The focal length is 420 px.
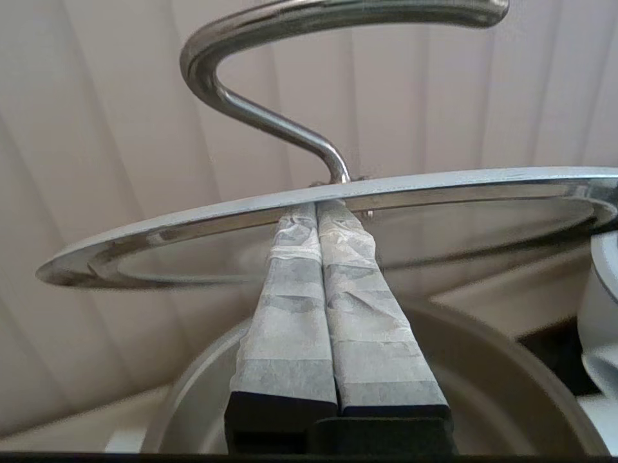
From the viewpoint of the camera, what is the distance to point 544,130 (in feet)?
1.59

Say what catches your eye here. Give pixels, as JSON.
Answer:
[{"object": "lid", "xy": [447, 189]}]

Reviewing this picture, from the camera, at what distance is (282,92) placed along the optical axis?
1.204 ft

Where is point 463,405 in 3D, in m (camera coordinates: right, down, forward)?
(0.137, 0.155, 0.381)

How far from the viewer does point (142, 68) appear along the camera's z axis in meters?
0.32

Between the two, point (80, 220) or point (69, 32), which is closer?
point (69, 32)

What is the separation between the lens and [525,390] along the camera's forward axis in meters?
0.33

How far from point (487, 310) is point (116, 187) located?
0.43m

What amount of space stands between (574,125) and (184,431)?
51.6cm

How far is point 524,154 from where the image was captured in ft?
1.61

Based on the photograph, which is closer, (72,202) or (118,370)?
(72,202)

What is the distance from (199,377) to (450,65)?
14.47 inches

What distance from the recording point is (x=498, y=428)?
358 mm

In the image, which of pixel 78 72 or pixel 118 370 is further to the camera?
pixel 118 370

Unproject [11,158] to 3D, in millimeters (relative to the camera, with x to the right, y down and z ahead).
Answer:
(-236, -58, 318)

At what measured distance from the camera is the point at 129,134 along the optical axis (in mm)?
337

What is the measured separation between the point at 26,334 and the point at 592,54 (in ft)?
2.12

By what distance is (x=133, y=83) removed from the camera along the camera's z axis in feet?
1.05
